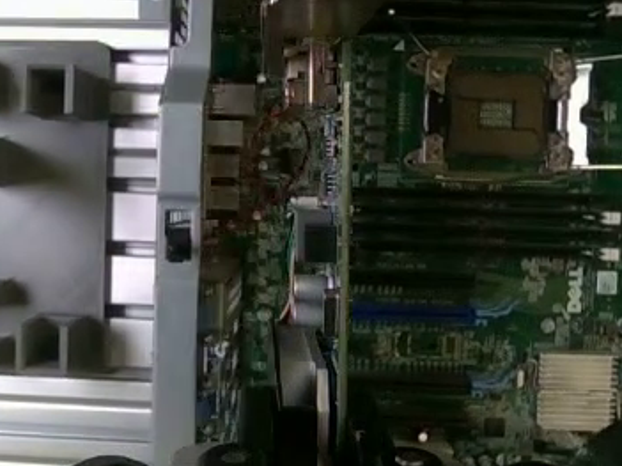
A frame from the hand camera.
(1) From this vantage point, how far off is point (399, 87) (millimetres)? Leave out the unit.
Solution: 406
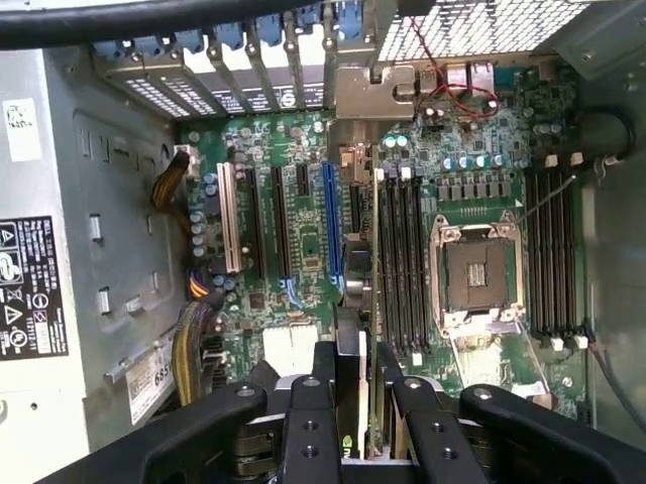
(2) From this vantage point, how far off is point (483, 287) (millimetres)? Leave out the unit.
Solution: 326
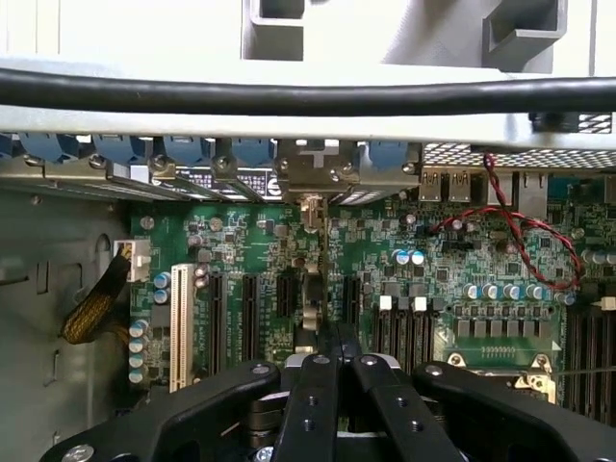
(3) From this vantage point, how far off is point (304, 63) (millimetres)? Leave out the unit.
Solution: 81
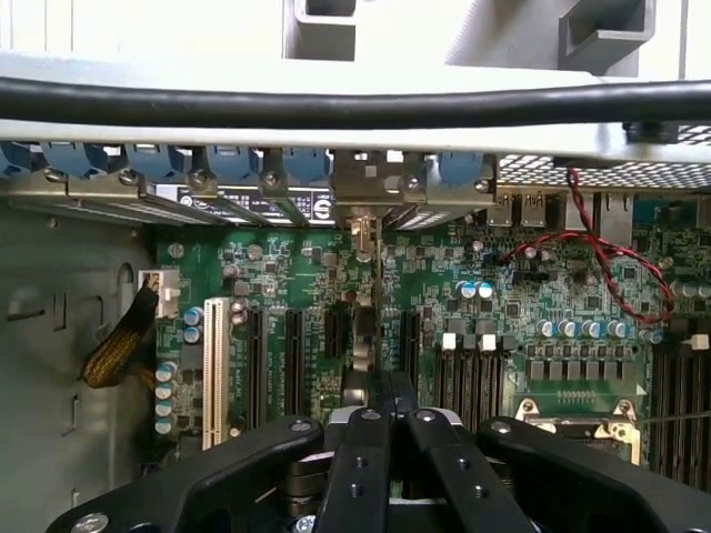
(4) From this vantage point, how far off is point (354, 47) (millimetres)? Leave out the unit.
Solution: 232
